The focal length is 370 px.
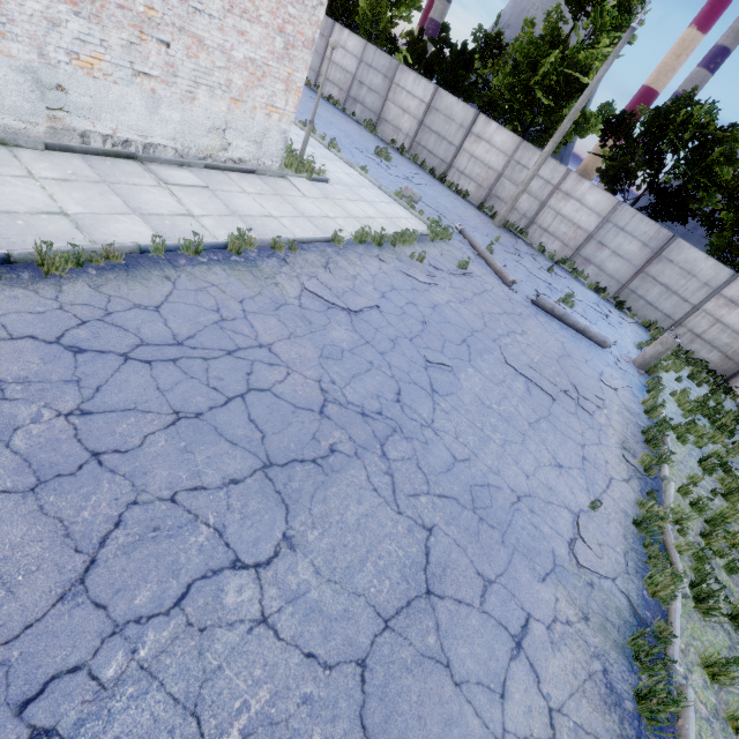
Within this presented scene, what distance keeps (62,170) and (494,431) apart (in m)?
8.56

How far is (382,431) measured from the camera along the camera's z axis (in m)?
5.22

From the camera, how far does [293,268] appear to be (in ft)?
23.9

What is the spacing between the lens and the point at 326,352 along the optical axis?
589 centimetres

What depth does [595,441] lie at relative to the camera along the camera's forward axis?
777 cm

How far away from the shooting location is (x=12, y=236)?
4.74 m

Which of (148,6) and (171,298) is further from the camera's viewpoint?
(148,6)

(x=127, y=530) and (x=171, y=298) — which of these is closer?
(x=127, y=530)

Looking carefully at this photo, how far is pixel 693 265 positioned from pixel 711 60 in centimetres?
8378

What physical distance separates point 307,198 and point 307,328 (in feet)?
19.4

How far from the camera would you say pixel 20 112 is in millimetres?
6012

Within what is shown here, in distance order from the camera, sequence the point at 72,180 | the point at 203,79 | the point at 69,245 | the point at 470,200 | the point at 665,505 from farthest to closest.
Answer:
the point at 470,200
the point at 203,79
the point at 665,505
the point at 72,180
the point at 69,245

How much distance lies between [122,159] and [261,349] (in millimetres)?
5481

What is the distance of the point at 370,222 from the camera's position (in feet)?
36.7

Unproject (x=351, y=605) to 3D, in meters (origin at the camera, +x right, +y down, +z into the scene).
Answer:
(-0.17, 2.20, 3.45)

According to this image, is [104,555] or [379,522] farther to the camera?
[379,522]

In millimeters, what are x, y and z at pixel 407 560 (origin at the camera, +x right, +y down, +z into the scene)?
(407, 2075, 4012)

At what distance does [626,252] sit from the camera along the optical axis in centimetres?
1823

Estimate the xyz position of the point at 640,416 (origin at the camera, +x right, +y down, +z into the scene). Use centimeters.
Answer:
(722, 125, 985)

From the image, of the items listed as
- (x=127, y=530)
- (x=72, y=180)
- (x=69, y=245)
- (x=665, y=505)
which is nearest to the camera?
(x=127, y=530)

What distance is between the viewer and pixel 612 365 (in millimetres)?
11828

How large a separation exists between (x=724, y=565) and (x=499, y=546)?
5.08 meters

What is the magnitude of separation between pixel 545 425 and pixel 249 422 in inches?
227
